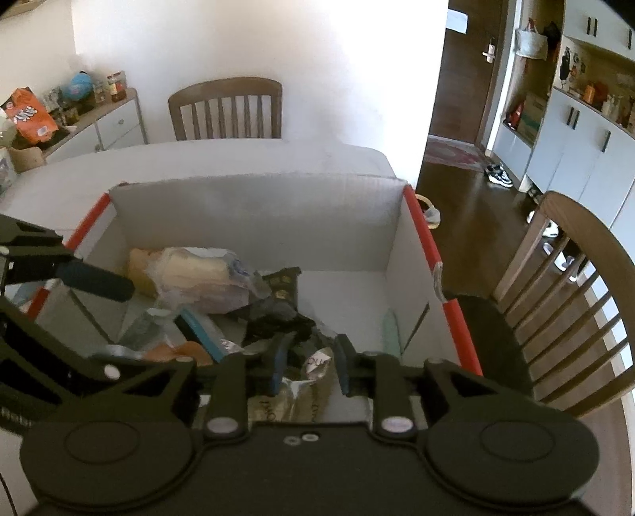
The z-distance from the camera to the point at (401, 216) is 24.2 cm.
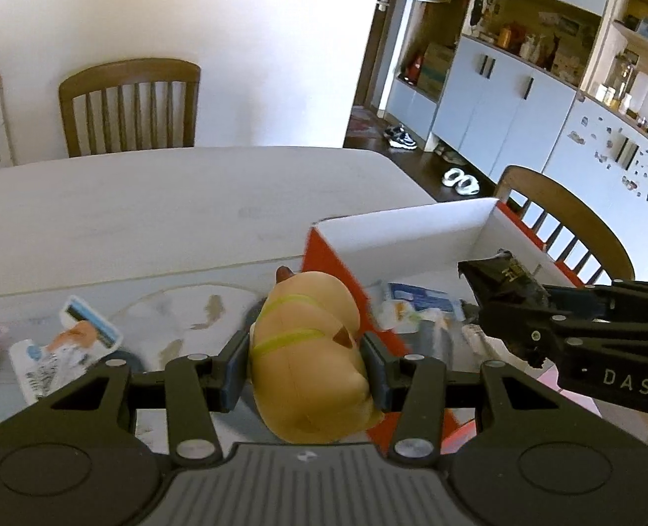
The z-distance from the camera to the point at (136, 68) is 88.9 cm.
